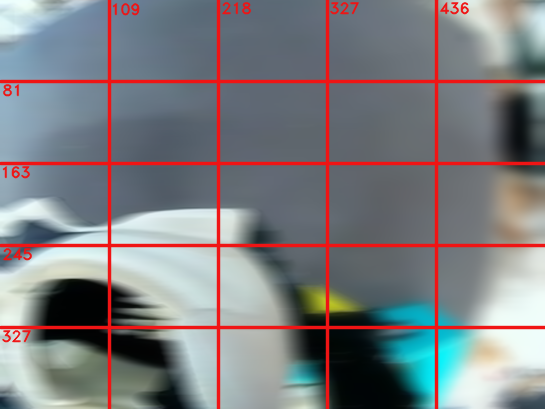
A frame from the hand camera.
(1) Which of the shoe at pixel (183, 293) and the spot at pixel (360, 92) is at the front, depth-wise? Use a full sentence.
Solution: In the comparison between the shoe at pixel (183, 293) and the spot at pixel (360, 92), the closer to the camera is the shoe at pixel (183, 293).
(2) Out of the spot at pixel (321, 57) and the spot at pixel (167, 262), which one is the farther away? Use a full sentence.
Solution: Depth comparison of the spot at pixel (321, 57) and the spot at pixel (167, 262): the farther is the spot at pixel (321, 57).
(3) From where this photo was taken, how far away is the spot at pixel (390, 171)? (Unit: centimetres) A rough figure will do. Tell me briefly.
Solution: The scene depth at the spot at pixel (390, 171) is 37cm.
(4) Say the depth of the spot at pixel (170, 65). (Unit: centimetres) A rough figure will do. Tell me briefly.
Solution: The depth of the spot at pixel (170, 65) is 33cm.
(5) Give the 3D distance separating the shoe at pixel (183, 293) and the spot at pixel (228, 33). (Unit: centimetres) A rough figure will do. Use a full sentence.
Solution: The spot at pixel (228, 33) lies at a distance from the shoe at pixel (183, 293) of about 40cm.
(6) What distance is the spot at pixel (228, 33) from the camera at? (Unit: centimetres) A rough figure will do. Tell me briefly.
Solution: The spot at pixel (228, 33) is at a depth of 33cm.
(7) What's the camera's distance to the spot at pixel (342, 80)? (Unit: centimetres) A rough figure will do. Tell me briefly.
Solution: The depth of the spot at pixel (342, 80) is 35cm.
